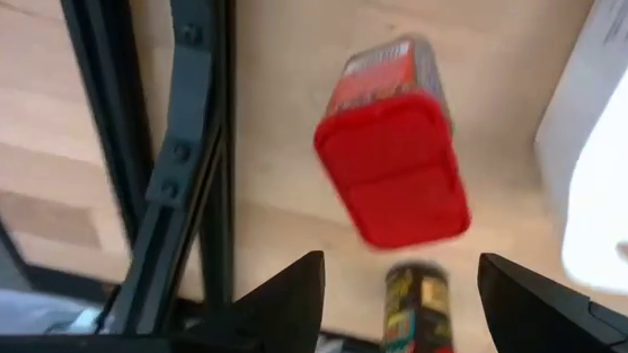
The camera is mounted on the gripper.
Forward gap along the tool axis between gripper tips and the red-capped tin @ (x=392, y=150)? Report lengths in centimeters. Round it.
3 cm.
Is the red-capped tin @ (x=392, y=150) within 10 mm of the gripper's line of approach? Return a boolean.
False
